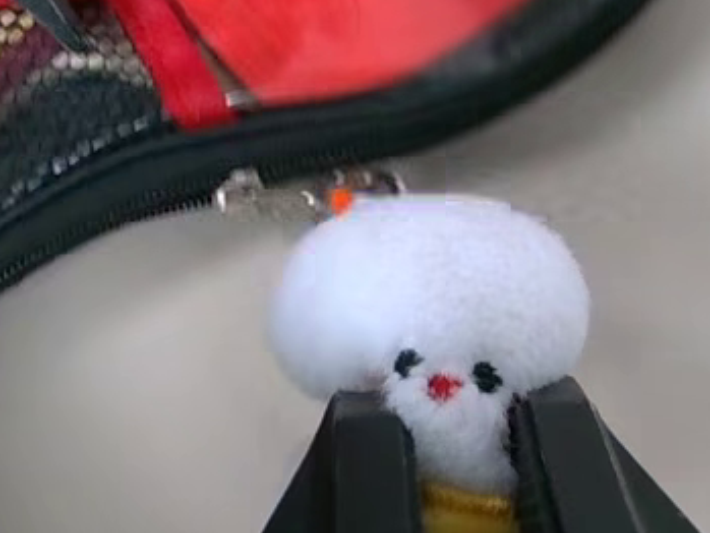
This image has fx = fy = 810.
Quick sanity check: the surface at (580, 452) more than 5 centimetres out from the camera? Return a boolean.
true
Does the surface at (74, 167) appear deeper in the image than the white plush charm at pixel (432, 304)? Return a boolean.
true
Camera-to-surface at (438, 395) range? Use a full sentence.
In this image, the depth of the surface at (438, 395) is roughly 8.1 centimetres.
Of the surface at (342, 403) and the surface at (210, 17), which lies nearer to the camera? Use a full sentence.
Out of the surface at (342, 403) and the surface at (210, 17), closest to the camera is the surface at (342, 403).
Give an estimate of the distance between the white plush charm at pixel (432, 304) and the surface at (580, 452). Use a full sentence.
The distance of the white plush charm at pixel (432, 304) from the surface at (580, 452) is about 2.3 centimetres.
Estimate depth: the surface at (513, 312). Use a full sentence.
From where the picture was taken, the surface at (513, 312) is about 8.6 centimetres away.
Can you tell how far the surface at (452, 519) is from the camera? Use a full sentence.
Relative to the camera, the surface at (452, 519) sits at a depth of 7.4 centimetres.
